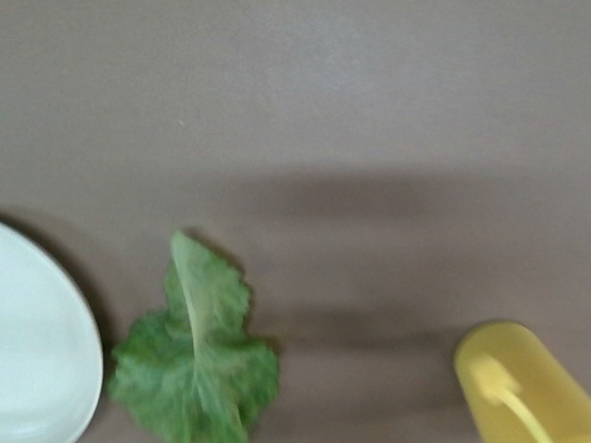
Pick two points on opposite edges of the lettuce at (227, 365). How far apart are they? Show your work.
Actual span ≈ 11.2 cm
Edge pixels: (140, 319), (276, 391)
Apparent span = √((276 − 140)² + (391 − 319)²) = 154 px
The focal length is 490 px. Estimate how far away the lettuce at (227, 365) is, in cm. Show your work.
Depth = focal length × actual span / apparent span = 490 × 11.2 / 154 = 35.6 cm
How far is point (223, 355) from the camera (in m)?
0.336
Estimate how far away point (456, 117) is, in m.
0.304
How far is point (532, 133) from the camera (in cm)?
30.6
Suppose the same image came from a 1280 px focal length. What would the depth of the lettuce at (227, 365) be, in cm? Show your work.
Depth = focal length × actual span / apparent span = 1280 × 11.2 / 154 = 93.1 cm
